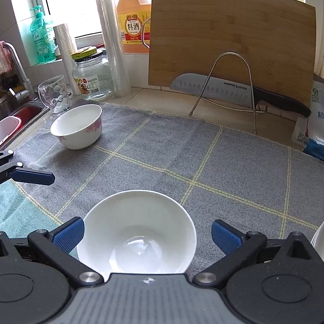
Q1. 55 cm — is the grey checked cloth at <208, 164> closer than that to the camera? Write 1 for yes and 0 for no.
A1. 1

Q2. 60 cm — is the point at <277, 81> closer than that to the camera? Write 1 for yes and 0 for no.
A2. 1

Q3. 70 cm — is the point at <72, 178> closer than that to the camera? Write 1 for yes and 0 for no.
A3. 1

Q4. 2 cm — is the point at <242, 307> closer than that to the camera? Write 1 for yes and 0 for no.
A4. 0

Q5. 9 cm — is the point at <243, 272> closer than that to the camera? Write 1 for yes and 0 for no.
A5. 1

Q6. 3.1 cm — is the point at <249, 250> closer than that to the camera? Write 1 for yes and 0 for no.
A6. 0

